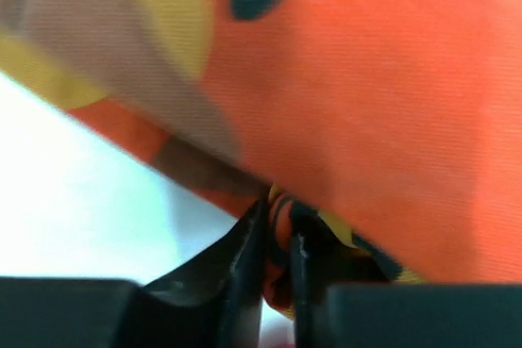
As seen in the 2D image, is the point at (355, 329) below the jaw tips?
Yes.
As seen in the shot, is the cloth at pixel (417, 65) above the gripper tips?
Yes.
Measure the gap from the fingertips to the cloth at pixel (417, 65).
I'd put it at 7.8 cm.
